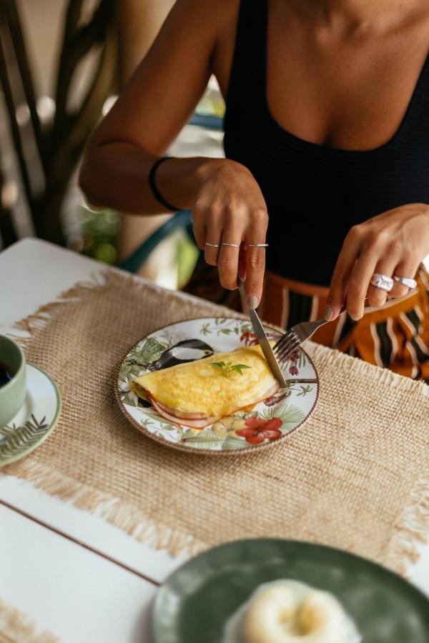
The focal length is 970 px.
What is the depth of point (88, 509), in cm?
91.9
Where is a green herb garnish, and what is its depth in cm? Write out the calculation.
Location: (229, 367)
Edges: (210, 365), (250, 368)
Span in the image = √((250 - 210)² + (368 - 365)²) = 40 px
Physical span ≈ 4.3 cm
Distance from the camera = focal length × physical span / span in the image = 970 × 4.3 / 40 = 104.3 cm
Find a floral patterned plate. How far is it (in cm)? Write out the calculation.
Location: (231, 426)
Edges: (119, 369), (314, 407)
Span in the image = √((314 - 119)² + (407 - 369)²) = 199 px
Physical span ≈ 20.7 cm
Distance from the camera = focal length × physical span / span in the image = 970 × 20.7 / 199 = 100.9 cm
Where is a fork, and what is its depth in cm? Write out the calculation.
Location: (296, 338)
Edges: (274, 354), (344, 306)
Span in the image = √((344 - 274)² + (354 - 306)²) = 85 px
Physical span ≈ 9.4 cm
Distance from the camera = focal length × physical span / span in the image = 970 × 9.4 / 85 = 107.3 cm
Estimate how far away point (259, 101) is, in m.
1.279
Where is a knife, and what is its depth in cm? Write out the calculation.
Location: (263, 339)
Edges: (239, 274), (283, 387)
Span in the image = √((283 - 239)² + (387 - 274)²) = 121 px
Physical span ≈ 13.3 cm
Distance from the camera = focal length × physical span / span in the image = 970 × 13.3 / 121 = 106.6 cm
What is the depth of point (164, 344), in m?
1.105
